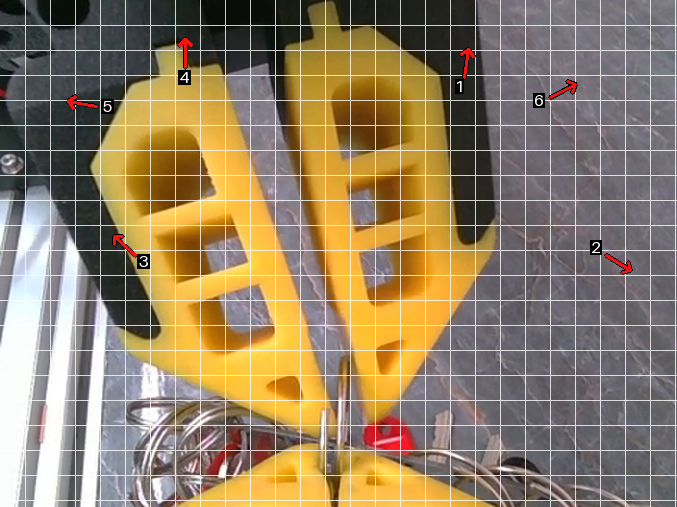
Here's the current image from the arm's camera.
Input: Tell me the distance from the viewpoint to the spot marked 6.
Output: Approx. 381 mm.
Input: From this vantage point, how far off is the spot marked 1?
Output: Approx. 78 mm.
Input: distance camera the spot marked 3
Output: Approx. 77 mm.
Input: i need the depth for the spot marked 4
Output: Approx. 73 mm.
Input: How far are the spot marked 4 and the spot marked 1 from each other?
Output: Approx. 38 mm.
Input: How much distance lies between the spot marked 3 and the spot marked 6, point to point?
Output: Approx. 375 mm.
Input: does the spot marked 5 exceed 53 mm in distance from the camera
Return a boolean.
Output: True
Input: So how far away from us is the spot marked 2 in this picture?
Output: Approx. 302 mm.
